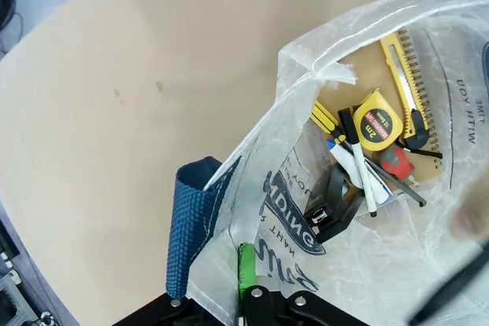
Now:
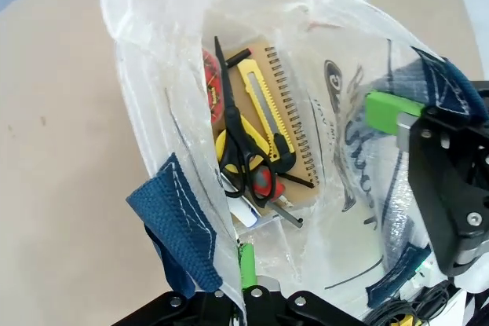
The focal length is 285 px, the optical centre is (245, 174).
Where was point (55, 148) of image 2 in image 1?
[171, 115]
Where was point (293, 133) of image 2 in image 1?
[422, 112]
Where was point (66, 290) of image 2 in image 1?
[165, 266]
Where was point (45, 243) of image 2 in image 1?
[149, 216]
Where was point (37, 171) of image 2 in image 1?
[148, 138]
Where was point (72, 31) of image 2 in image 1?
out of view
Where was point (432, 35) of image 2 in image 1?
out of view
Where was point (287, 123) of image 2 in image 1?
[418, 101]
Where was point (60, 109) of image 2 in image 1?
[179, 74]
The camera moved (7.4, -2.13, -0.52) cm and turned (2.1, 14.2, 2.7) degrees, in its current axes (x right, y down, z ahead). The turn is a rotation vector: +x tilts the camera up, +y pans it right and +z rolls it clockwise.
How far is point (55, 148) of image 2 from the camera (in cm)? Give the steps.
Same point in image 1: (171, 115)
Lens distortion: too large to triangulate
Depth by eye ≈ 31.3 cm
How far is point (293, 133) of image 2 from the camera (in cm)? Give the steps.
Same point in image 1: (422, 112)
Lens distortion: too large to triangulate
Depth by eye ≈ 34.6 cm
